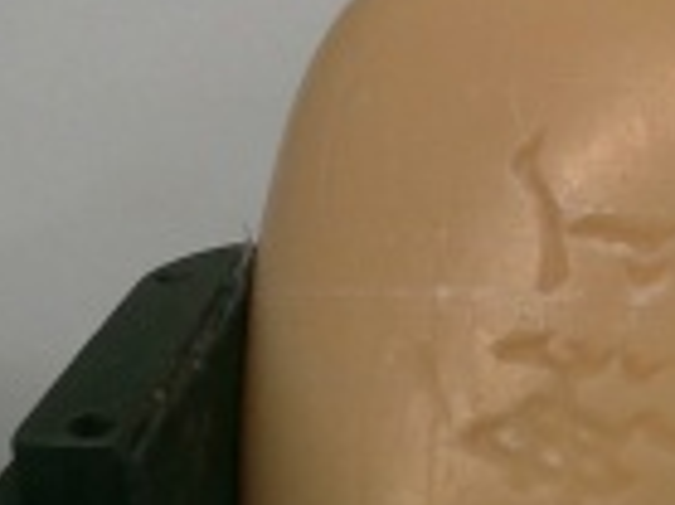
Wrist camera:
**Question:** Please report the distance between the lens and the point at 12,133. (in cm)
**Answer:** 25.9

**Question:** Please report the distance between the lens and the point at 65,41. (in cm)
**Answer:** 27.4

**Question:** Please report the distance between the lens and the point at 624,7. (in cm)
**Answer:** 8.5

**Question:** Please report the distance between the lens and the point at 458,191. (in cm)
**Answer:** 8.0

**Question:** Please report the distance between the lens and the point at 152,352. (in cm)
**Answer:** 7.9

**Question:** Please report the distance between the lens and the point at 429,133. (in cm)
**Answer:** 8.3

